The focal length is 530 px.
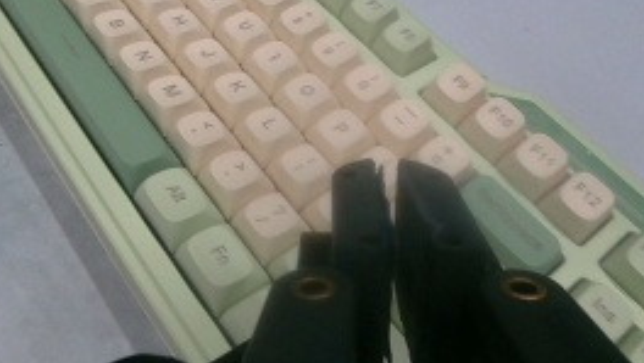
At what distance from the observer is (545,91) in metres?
0.250

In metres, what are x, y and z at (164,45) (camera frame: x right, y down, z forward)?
(-0.056, -0.049, 0.193)

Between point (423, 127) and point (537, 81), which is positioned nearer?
point (423, 127)

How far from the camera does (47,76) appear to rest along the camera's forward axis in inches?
7.26

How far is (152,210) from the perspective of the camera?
0.153 m

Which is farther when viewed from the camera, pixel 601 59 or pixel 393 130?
pixel 601 59

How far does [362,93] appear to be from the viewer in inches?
7.13

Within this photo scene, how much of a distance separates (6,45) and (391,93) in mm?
135

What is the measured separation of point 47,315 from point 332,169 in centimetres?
9.5

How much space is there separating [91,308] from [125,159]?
4.6 cm

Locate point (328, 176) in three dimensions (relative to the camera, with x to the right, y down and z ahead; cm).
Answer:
(0.2, -0.1, 16.5)

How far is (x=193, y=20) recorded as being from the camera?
0.644ft

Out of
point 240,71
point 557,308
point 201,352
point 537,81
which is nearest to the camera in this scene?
point 557,308

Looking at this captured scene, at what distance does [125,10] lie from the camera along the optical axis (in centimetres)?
19.5

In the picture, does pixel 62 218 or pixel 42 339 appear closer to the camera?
pixel 42 339

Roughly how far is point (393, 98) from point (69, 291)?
12.1 cm

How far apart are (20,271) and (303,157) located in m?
0.093

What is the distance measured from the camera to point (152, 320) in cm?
15.1

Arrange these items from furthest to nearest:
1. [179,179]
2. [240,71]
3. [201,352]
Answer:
[240,71], [179,179], [201,352]

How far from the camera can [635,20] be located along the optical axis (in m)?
0.296

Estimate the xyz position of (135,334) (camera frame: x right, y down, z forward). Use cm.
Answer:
(-5.5, 4.6, 15.8)

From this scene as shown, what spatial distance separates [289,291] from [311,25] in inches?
5.75

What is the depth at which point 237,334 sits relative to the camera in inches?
5.35
